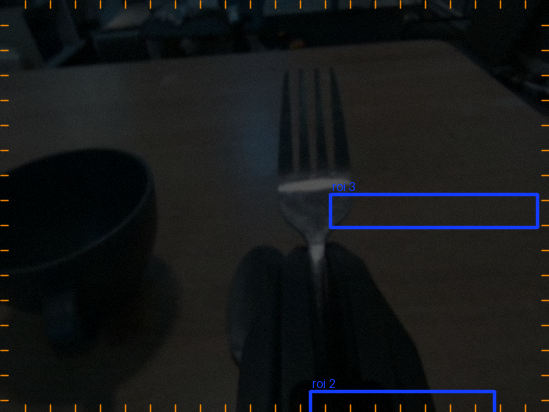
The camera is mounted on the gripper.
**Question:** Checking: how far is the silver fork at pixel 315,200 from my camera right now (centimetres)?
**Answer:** The camera is 11.9 cm from the silver fork at pixel 315,200.

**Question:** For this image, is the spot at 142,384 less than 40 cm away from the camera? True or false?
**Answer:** true

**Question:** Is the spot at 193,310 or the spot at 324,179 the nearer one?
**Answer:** The nearer one is the spot at 324,179.

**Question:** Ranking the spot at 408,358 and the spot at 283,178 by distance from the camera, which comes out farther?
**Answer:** The spot at 283,178 is farther.

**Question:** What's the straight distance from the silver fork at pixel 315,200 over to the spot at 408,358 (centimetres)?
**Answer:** I'd say 5.7 cm.

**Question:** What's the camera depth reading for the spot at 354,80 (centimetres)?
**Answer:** 46.9 cm.

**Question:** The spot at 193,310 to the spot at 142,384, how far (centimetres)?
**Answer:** Around 4.3 cm.

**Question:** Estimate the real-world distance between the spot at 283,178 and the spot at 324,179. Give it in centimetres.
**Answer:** I get 1.3 cm.

